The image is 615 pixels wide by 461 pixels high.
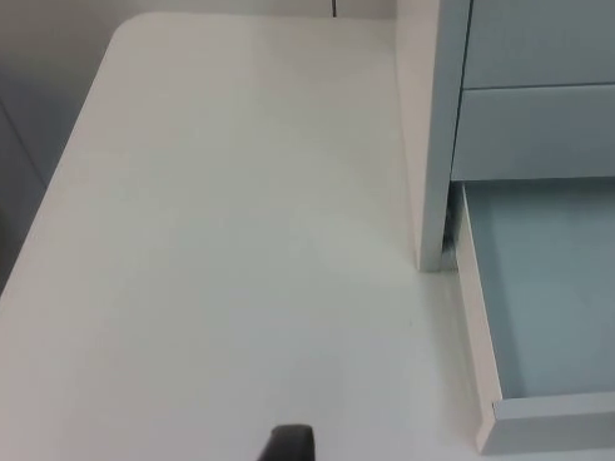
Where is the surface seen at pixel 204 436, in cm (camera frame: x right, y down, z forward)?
(-6.6, 13.2, 49.1)

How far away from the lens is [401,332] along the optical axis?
0.531 meters

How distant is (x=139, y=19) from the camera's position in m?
0.777

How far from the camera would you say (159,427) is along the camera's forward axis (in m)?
0.497

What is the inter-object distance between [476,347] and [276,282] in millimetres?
157

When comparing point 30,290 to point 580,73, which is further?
point 30,290

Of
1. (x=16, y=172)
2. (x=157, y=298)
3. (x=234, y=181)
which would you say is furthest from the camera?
(x=16, y=172)

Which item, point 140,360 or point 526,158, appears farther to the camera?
point 140,360

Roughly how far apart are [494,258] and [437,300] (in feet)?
0.164

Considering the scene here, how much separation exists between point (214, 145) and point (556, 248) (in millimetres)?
293

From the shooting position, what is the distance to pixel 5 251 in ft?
3.481

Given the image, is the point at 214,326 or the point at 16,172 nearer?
the point at 214,326

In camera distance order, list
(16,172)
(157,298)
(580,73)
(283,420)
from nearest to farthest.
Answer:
(580,73) < (283,420) < (157,298) < (16,172)

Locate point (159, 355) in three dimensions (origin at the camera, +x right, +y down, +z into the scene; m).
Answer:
(-0.102, 0.086, 0.531)

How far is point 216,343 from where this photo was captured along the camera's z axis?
534 mm

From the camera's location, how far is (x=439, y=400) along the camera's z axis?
1.630ft

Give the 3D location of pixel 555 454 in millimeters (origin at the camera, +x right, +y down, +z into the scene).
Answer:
(154, 139, 469)

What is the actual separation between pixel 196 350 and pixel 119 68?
1.053 ft

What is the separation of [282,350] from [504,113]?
217 millimetres

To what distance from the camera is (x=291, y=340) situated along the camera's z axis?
53.3 cm

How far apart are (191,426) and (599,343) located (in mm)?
277

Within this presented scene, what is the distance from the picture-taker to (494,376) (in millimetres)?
441

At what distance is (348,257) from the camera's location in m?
0.576
